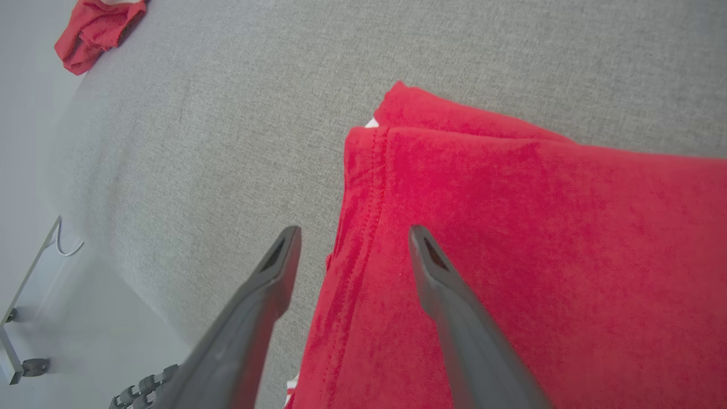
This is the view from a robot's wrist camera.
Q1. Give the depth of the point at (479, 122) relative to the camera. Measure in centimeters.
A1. About 12.9 centimeters.

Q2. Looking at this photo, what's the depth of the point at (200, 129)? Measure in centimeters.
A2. About 21.3 centimeters.

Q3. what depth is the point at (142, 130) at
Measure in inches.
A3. About 9.7 inches.

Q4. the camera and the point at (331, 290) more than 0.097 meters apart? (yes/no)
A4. Yes.

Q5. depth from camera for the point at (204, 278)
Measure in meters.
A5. About 0.186 meters.

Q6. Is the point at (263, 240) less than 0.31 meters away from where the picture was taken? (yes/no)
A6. Yes.

